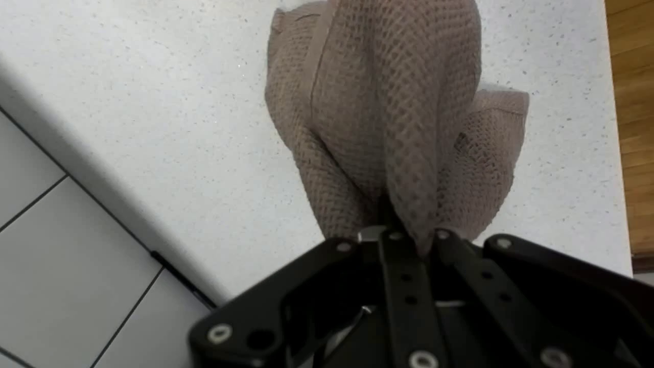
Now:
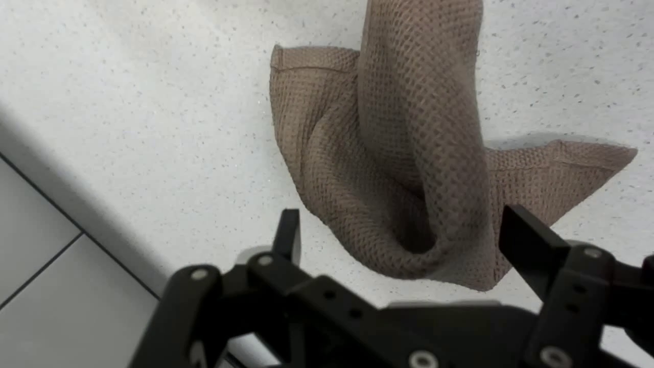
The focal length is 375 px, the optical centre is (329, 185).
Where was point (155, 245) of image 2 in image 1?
[137, 190]
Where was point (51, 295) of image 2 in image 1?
[39, 230]
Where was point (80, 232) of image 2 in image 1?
[65, 174]
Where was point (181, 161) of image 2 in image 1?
[164, 114]
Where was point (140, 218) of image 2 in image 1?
[124, 165]
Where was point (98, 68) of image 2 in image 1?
[89, 21]
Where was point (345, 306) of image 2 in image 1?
on the gripper
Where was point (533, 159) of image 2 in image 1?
moved
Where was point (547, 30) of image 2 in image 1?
[484, 26]
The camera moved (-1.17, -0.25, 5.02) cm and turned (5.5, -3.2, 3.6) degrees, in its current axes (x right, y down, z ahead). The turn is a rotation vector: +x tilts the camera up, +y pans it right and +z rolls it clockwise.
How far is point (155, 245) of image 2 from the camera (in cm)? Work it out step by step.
In image 1: (137, 190)
Lens distortion: small
With the camera's turn undone = (137, 190) rotated by (-5.5, 3.2, -3.6) degrees = (163, 237)
Disparity in x = 163 - 155 = 8 px, too small to triangulate
Estimated depth ~ 47.9 cm
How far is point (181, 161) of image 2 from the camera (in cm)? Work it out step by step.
In image 1: (164, 114)
Lens distortion: small
With the camera's turn undone = (164, 114) rotated by (-5.5, 3.2, -3.6) degrees = (187, 161)
Disparity in x = 187 - 181 = 6 px, too small to triangulate
Estimated depth ~ 38.5 cm
